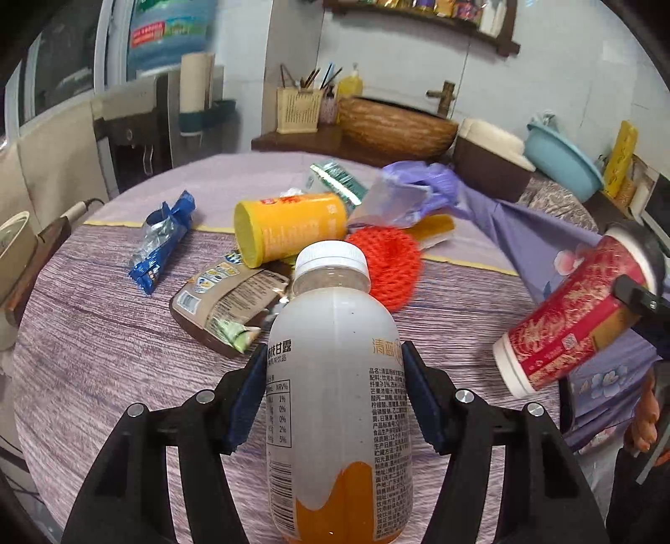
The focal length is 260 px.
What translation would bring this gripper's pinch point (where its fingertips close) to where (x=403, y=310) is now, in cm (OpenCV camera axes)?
(7.2, -0.3, 13.8)

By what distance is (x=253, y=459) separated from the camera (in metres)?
0.14

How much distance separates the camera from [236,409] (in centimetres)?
7.2

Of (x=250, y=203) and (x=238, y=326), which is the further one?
(x=250, y=203)

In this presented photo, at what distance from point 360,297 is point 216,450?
0.08m

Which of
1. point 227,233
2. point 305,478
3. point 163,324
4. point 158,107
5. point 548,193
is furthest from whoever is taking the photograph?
point 548,193

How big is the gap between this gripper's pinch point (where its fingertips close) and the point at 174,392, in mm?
148

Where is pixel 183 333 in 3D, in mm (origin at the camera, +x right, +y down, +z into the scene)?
(-142, 49, 206)

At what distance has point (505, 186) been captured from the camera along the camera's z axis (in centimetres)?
52.5

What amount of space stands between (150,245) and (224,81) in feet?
2.37

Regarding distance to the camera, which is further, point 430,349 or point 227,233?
point 227,233

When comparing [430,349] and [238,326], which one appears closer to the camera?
[238,326]

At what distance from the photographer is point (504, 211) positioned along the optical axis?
0.55 m

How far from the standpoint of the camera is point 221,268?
0.24m

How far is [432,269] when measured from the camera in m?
0.32

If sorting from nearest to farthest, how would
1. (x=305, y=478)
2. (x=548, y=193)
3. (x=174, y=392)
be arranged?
(x=305, y=478) → (x=174, y=392) → (x=548, y=193)

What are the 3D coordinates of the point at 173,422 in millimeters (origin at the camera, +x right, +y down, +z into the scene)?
(-53, 47, 62)

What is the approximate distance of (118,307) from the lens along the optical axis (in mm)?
205

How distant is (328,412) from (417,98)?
111.5cm

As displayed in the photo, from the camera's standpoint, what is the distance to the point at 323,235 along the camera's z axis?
10.64 inches

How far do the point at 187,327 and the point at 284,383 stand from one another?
0.16 m

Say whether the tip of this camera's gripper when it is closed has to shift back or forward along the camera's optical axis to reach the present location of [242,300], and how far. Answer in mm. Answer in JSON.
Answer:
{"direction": "forward", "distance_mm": 83}

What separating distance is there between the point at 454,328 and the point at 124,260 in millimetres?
414

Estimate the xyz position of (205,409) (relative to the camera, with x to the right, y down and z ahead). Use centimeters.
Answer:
(-4.2, 4.1, 6.7)

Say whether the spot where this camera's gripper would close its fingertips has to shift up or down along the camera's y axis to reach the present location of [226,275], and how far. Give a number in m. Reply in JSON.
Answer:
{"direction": "up", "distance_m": 0.040}

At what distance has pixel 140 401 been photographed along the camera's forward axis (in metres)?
0.15

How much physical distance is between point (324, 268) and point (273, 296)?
0.12 m
